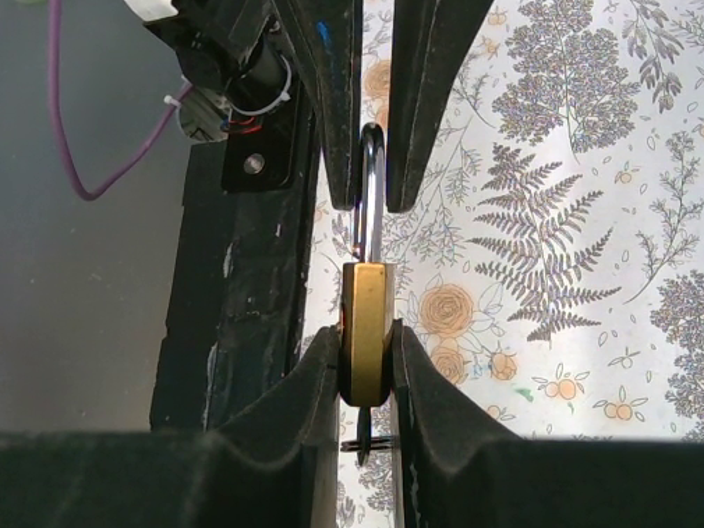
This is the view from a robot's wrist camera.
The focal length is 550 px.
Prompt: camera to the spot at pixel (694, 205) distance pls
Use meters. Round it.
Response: roughly 0.36 meters

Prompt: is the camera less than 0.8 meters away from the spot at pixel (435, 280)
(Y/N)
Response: Y

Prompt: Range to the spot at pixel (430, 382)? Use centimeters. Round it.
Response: roughly 10 centimeters

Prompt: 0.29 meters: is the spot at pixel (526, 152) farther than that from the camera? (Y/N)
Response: Y

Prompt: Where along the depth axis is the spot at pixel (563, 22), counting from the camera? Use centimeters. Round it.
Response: roughly 44 centimeters

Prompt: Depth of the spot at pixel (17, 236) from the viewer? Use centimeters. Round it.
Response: roughly 58 centimeters

